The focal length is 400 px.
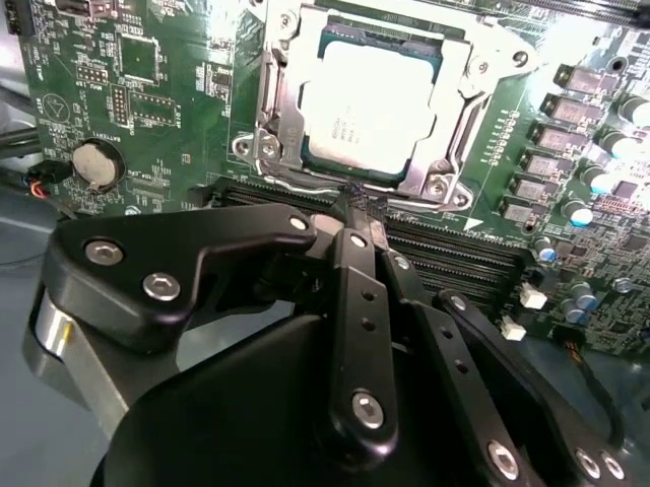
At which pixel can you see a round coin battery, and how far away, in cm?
[94,163], 17.8 cm

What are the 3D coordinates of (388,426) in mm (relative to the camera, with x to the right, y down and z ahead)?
(10, 28, 61)

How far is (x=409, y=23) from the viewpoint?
13.4 centimetres

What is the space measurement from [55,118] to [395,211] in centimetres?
15.6

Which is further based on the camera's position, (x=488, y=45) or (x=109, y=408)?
(x=488, y=45)

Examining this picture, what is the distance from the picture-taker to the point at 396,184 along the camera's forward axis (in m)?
0.163

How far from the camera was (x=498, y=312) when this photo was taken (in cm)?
18.5

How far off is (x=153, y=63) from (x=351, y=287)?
0.127 meters

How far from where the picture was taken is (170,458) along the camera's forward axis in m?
0.052

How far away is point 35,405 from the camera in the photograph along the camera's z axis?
0.131 m

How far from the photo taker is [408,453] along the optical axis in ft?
0.220

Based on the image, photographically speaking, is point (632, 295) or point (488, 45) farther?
point (632, 295)

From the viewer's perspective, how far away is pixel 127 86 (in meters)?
0.164

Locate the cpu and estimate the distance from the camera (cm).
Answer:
(375,107), 14.6 cm

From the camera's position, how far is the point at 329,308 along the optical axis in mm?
89

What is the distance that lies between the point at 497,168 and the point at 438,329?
9.3 centimetres

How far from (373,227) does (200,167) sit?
0.086 metres

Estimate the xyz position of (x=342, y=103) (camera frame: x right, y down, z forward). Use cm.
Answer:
(0.7, -5.0, 14.7)
